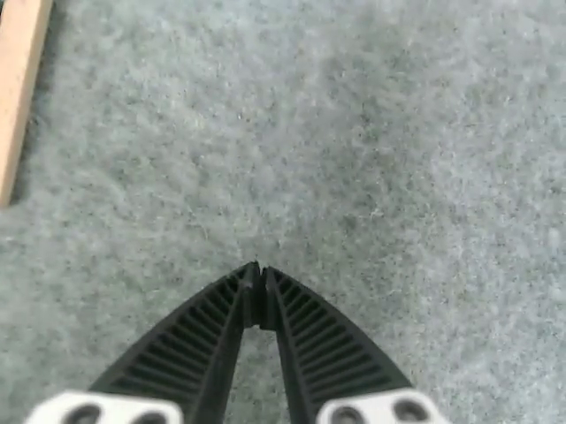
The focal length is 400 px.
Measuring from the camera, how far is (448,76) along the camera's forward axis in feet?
0.534

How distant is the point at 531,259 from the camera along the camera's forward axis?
166 millimetres

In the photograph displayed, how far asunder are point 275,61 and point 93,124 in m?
0.065

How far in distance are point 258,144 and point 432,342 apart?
98 millimetres

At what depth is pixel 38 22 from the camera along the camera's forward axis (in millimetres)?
118

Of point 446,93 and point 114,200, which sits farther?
point 446,93

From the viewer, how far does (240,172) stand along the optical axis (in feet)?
0.450

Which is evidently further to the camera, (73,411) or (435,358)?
(435,358)

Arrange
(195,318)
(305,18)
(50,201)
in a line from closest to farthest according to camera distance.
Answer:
(195,318) → (50,201) → (305,18)

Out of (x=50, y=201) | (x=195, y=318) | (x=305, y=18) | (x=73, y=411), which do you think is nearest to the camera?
(x=73, y=411)

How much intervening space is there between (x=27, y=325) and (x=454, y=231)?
0.149 meters

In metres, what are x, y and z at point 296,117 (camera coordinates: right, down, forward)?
(0.006, -0.033, 0.144)

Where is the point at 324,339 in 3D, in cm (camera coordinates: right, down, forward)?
(1.0, 3.1, 9.3)

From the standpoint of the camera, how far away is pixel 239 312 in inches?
4.19

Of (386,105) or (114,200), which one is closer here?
(114,200)

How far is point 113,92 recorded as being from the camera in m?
0.128

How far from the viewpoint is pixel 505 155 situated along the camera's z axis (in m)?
0.167

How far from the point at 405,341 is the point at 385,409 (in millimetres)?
83

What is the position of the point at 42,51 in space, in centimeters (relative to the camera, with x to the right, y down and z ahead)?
(-7.2, -4.8, 12.3)

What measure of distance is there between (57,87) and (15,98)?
1.4 cm

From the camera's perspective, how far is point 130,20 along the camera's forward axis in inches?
5.17

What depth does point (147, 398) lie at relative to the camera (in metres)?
0.074

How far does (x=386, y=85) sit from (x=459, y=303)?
0.292 ft
